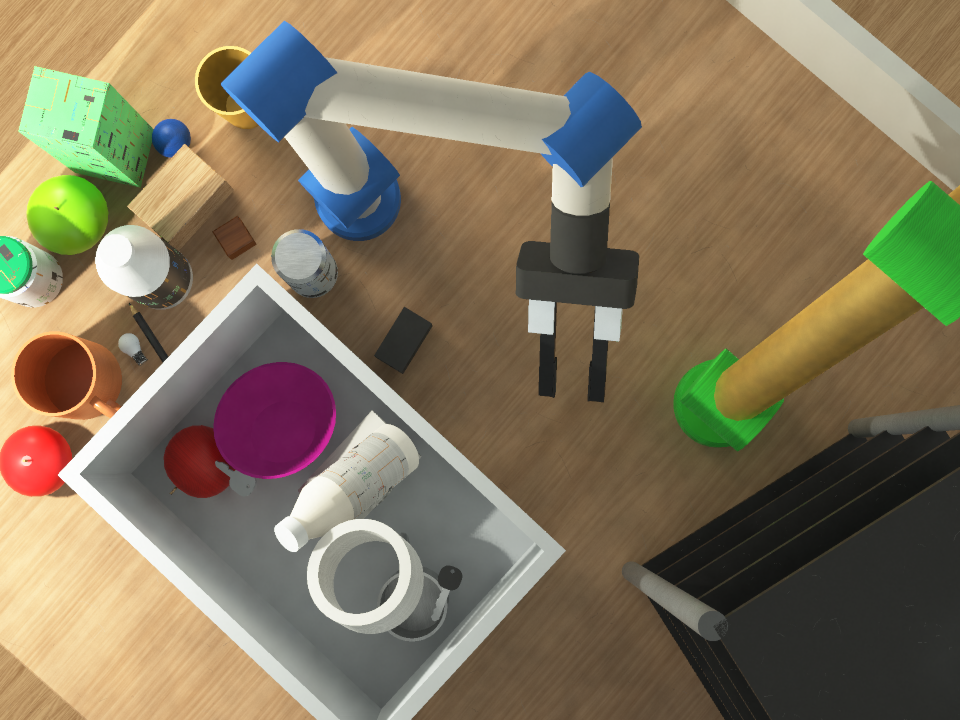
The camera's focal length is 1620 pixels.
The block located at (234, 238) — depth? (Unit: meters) 1.66 m
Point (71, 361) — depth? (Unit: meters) 1.68 m
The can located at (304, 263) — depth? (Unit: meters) 1.56 m
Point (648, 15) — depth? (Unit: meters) 1.71 m
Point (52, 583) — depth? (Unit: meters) 1.67 m
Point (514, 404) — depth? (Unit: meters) 1.68 m
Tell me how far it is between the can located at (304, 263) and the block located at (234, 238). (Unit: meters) 0.14 m
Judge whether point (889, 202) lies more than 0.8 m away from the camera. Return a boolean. true
